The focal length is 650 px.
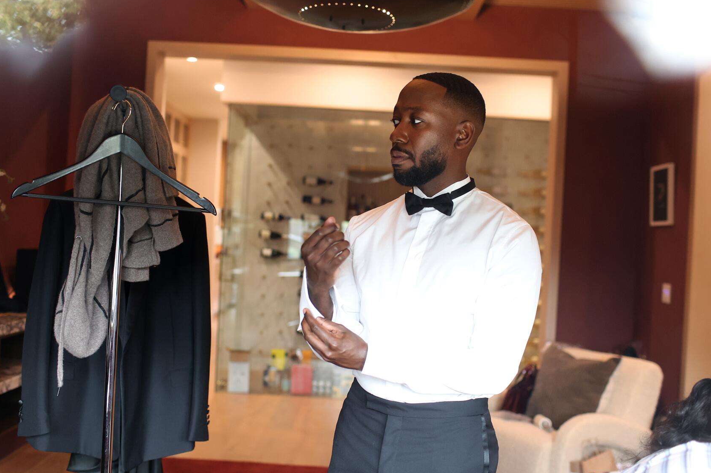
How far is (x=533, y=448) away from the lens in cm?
317

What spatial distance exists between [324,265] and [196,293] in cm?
93

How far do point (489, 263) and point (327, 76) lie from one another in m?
4.89

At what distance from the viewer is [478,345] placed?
4.52ft

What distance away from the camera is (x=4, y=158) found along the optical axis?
3866 mm

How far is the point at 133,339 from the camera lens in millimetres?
2163

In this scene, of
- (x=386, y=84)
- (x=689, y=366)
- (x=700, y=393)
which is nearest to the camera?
(x=700, y=393)

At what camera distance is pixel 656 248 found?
4474 mm

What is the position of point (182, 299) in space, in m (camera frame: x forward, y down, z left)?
(2.24, 0.22, 0.59)

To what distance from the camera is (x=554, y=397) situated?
3498 millimetres

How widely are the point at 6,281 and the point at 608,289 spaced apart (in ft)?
13.2

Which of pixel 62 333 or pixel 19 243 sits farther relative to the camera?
pixel 19 243

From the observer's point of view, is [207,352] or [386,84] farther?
[386,84]

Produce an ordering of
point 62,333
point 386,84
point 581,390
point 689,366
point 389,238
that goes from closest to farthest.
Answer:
point 389,238 → point 62,333 → point 581,390 → point 689,366 → point 386,84

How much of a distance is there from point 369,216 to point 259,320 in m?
4.64

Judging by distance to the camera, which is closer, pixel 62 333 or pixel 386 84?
pixel 62 333

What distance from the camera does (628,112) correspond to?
15.4 ft

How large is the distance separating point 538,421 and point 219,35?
3.29 m

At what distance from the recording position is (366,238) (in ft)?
5.48

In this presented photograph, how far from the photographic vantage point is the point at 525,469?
3181 mm

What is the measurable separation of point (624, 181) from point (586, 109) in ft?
1.95

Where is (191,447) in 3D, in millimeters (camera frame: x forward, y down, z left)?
(2203, 716, 553)

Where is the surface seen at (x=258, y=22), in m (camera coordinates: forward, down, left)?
(4.64, -1.51, 0.68)
